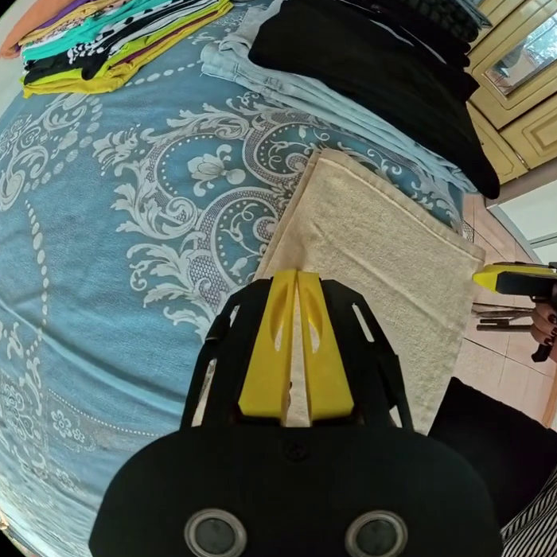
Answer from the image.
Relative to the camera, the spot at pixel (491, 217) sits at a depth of 136 cm.
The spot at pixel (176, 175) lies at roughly 26 cm from the camera.
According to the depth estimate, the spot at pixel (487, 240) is 130 cm from the camera.
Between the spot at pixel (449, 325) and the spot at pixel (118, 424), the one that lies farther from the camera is the spot at pixel (449, 325).
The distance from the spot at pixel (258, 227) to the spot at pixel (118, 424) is 32 cm.
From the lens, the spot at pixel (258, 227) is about 27 cm away.
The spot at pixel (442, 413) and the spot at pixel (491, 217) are 209 cm apart.
